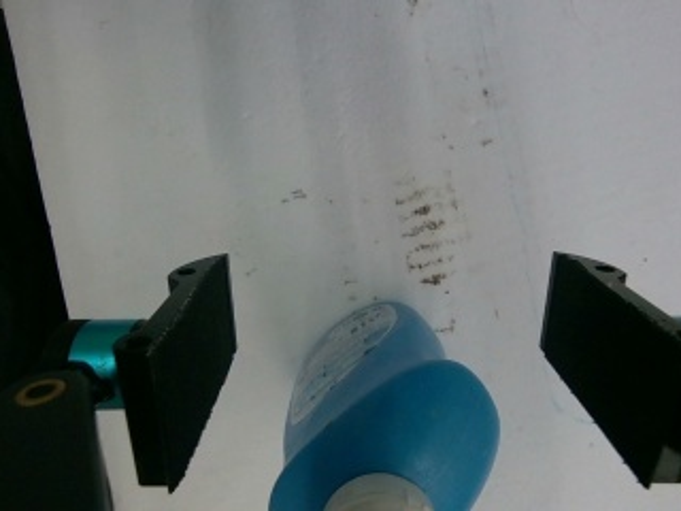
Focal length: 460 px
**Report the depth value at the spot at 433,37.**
29.4 centimetres

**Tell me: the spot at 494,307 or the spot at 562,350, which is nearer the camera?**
the spot at 562,350

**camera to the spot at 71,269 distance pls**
29.9 centimetres

